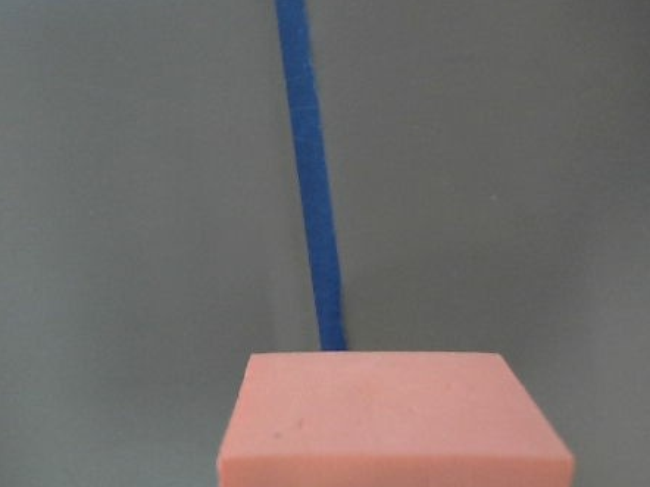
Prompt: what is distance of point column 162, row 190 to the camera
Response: 23.1 centimetres

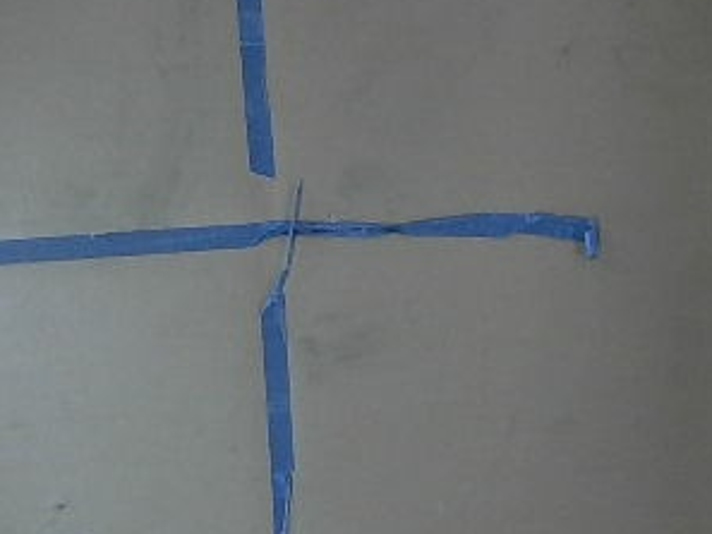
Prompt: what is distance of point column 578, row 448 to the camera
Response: 47.8 centimetres

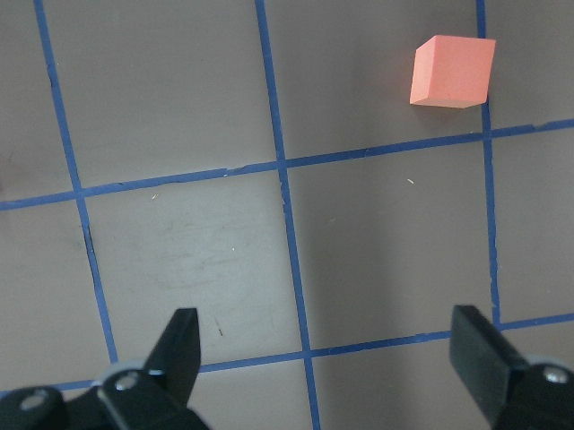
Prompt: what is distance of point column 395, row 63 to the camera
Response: 47.2 centimetres

